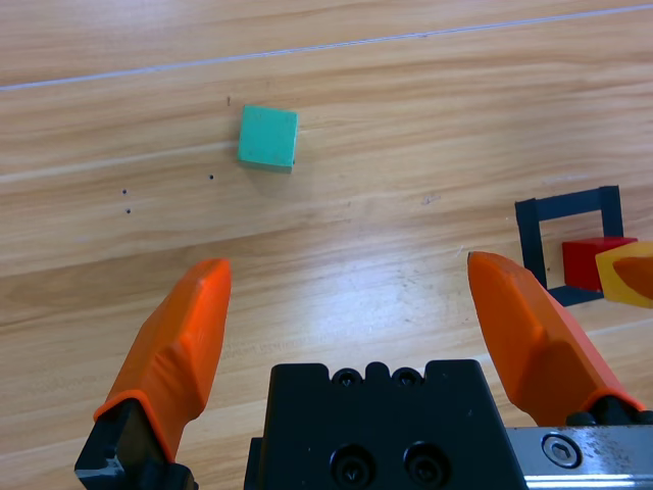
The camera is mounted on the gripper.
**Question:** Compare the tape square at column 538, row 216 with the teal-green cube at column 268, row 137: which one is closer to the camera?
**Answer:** The teal-green cube, it seems.

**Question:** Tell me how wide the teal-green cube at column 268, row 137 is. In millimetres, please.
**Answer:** Something like 42 millimetres.

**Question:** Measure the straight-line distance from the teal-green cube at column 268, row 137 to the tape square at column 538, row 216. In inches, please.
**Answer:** The distance is about 9.8 inches.

